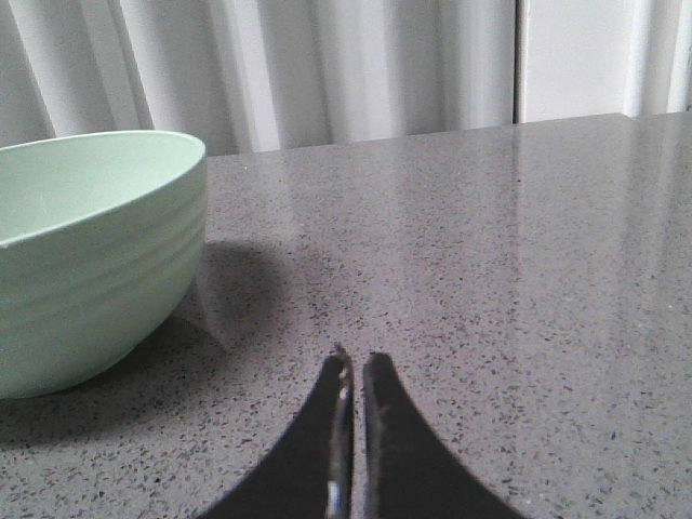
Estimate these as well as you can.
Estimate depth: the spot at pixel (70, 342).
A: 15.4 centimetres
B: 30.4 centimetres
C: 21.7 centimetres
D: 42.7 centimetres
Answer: C
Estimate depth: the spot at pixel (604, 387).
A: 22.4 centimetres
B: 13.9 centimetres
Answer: A
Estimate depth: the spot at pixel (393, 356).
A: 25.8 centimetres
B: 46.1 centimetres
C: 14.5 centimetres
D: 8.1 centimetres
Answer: A
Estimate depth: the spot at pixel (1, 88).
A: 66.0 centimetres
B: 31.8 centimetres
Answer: A
